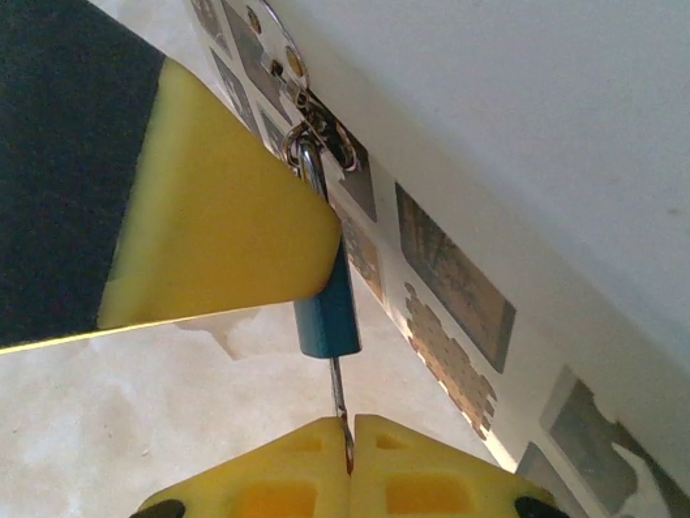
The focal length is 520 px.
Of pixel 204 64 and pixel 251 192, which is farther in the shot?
pixel 204 64

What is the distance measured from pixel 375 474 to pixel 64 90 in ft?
0.206

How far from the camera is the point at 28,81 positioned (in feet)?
0.192

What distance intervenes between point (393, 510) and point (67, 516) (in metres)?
0.137

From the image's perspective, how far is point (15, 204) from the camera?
0.057 metres

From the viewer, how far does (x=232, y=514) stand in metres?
0.063

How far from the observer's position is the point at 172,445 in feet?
0.530

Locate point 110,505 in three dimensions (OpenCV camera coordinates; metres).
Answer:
(-0.073, 0.076, 0.158)

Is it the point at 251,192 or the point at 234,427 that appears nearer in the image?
the point at 251,192

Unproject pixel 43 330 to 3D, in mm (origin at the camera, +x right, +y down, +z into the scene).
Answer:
(-34, 8, 58)

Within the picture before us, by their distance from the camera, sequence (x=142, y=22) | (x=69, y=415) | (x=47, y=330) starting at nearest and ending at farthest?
(x=47, y=330) → (x=69, y=415) → (x=142, y=22)

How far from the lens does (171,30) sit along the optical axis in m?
0.287

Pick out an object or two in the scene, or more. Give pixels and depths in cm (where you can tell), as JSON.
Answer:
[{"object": "hasp", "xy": [301, 103]}, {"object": "key", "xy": [337, 396]}, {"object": "padlock", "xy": [326, 311], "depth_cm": 9.1}]

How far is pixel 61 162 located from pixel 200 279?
0.84 inches

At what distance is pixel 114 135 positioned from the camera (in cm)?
6.2

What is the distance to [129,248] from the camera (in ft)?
0.201

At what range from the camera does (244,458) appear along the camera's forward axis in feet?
0.245

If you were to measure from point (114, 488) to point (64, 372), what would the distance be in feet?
0.170
